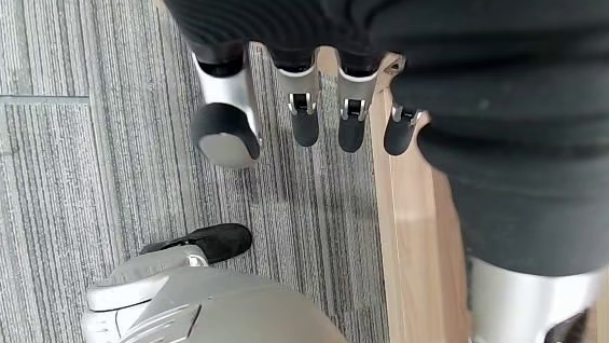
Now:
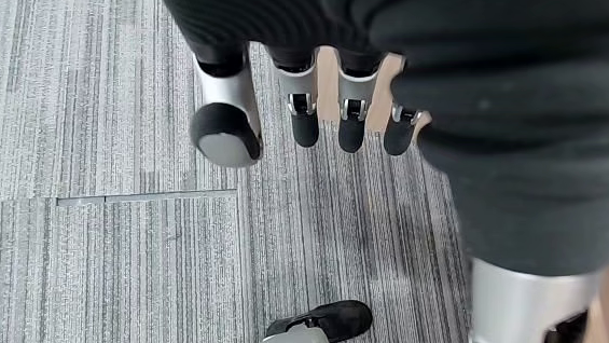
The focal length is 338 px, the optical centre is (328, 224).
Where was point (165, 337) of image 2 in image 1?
[14, 265]
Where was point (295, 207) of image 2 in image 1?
[166, 124]
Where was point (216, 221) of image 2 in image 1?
[64, 135]
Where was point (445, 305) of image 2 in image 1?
[319, 226]
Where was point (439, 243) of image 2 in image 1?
[317, 168]
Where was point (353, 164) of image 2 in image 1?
hidden
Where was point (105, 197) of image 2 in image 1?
out of view
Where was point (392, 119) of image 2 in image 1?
on the gripper
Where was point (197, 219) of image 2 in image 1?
[39, 131]
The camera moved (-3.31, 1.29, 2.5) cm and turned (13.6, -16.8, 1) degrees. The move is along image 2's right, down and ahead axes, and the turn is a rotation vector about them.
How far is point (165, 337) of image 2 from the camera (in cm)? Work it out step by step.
In image 1: (14, 265)
Lens distortion: small
Corrected for the turn = (14, 265) rotated by (-13.6, 16.8, -1) degrees = (153, 339)
Parallax in x = 153 - 165 = -12 px
Pixels from centre = 153 - 328 = -175 px
Depth = (focal length · move right - pixels from centre · move ahead) / parallax = (338 · (-3.31) - (-175) · 2.5) / (-12) = (-1118.78 - (-437.5)) / (-12) = -681.28 / (-12) = 56.8 cm
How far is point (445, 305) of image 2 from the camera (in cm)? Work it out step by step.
In image 1: (319, 226)
Lens distortion: small
Corrected for the turn = (319, 226) rotated by (-13.6, 16.8, -1) degrees = (423, 309)
Parallax in x = 423 - 445 = -22 px
Pixels from centre = 423 - 328 = 95 px
Depth = (focal length · move right - pixels from centre · move ahead) / parallax = (338 · (-3.31) - 95 · 2.5) / (-22) = (-1118.78 - 237.5) / (-22) = -1356.28 / (-22) = 61.6 cm
